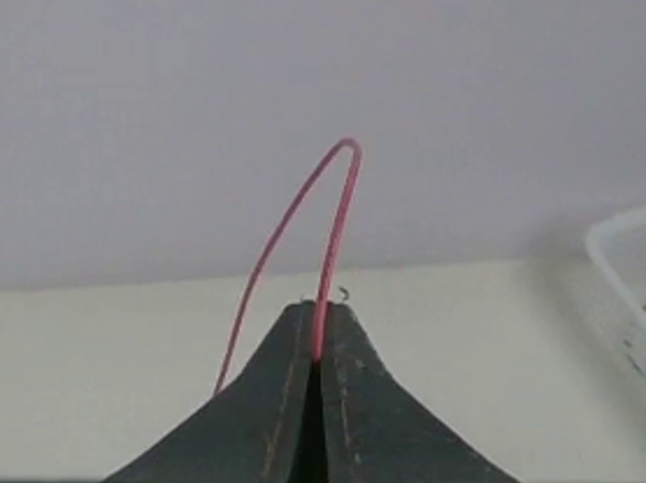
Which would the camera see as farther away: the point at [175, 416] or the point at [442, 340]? point at [442, 340]
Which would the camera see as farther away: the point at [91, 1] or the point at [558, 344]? point at [558, 344]
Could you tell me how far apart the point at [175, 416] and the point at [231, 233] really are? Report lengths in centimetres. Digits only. 16.6
